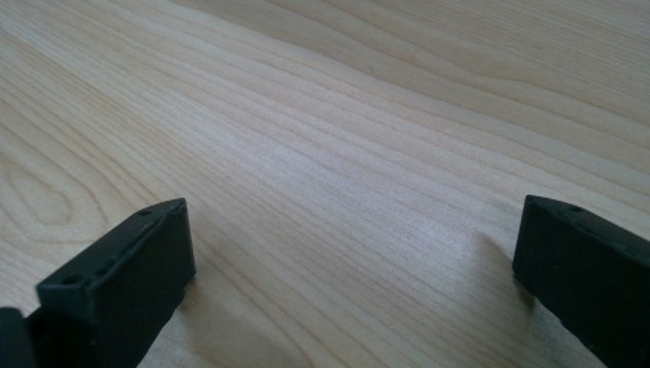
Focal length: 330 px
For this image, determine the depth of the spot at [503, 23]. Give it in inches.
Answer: About 5.7 in.
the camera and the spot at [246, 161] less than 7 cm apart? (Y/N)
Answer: N
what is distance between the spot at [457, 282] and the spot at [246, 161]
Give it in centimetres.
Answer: Somewhere around 7.8 cm.
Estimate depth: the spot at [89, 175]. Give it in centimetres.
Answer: Around 11.3 cm.
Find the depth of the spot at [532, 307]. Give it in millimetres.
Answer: That's 95 mm.
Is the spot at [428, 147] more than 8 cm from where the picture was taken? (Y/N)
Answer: Y
